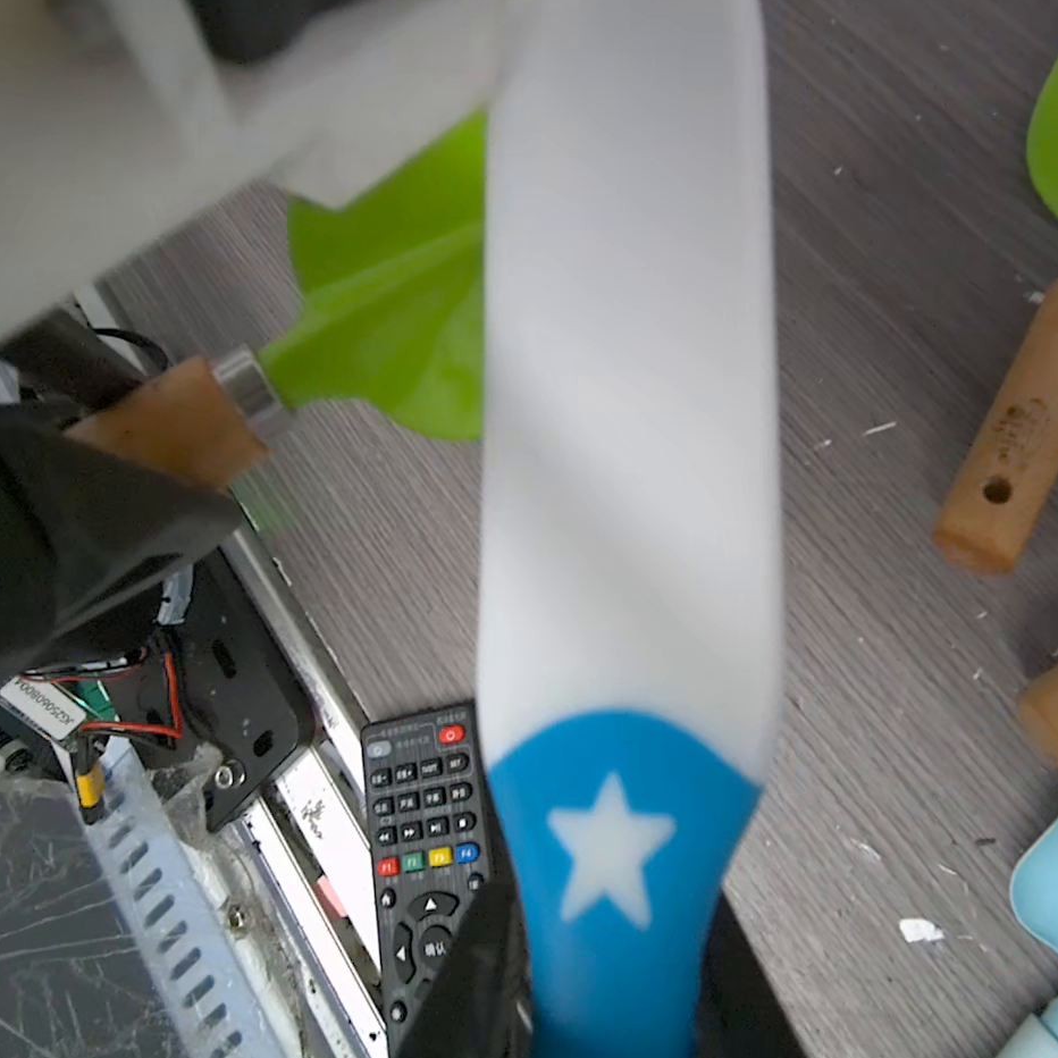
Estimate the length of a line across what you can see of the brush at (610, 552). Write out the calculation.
Real span ≈ 3.1 cm
Edges: (480, 552), (781, 552)
Apparent span = 781 − 480 = 301 px
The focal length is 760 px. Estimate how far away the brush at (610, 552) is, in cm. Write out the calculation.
Distance from the camera = focal length × real span / apparent span = 760 × 3.1 / 301 = 7.8 cm
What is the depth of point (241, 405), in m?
0.14
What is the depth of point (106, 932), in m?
0.30
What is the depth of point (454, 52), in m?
0.07
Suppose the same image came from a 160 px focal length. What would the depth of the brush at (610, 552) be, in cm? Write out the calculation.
Distance from the camera = focal length × real span / apparent span = 160 × 3.1 / 301 = 1.6 cm
